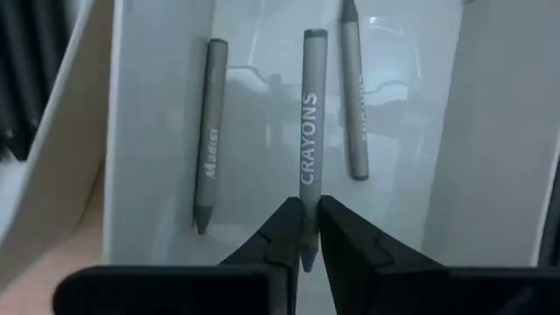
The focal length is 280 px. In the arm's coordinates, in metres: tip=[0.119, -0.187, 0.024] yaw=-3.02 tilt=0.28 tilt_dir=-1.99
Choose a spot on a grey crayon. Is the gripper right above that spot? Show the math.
Grey crayon: pixel (308, 139)
Where the gripper would land: (291, 187)
Error right in the picture ≈ -0.004 m
Error up in the picture ≈ 0.028 m
Picture right, in the arm's axes = (cos(yaw), sin(yaw)) = (cos(-3.02), sin(-3.02)) = (-0.993, -0.121)
Picture up, in the arm's axes = (-sin(yaw), cos(yaw)) = (0.121, -0.993)
Move = error right × picture right + error up × picture up = -0.004 × (-0.993, -0.121) + 0.028 × (0.121, -0.993) = (0.007, -0.027) m
Target = tip + move = (0.119, -0.187) + (0.007, -0.027) = (0.126, -0.214) m
Distance to move = √(0.007² + (-0.027)²) = 0.028 m
Lined up (within 0.02 m)? 0.028 ≥ 0.02, so no
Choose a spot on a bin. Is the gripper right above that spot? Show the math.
Bin: pixel (411, 104)
Where the gripper would land: (291, 187)
Error right in the picture ≈ 0.064 m
Error up in the picture ≈ 0.043 m
Picture right, in the arm's axes = (cos(yaw), sin(yaw)) = (cos(-3.02), sin(-3.02)) = (-0.993, -0.121)
Picture up, in the arm's axes = (-sin(yaw), cos(yaw)) = (0.121, -0.993)
Move = error right × picture right + error up × picture up = 0.064 × (-0.993, -0.121) + 0.043 × (0.121, -0.993) = (-0.058, -0.050) m
Target = tip + move = (0.119, -0.187) + (-0.058, -0.050) = (0.061, -0.237) m
Distance to move = √((-0.058)² + (-0.050)²) = 0.077 m
Lined up (within 0.02 m)? 0.077 ≥ 0.02, so no
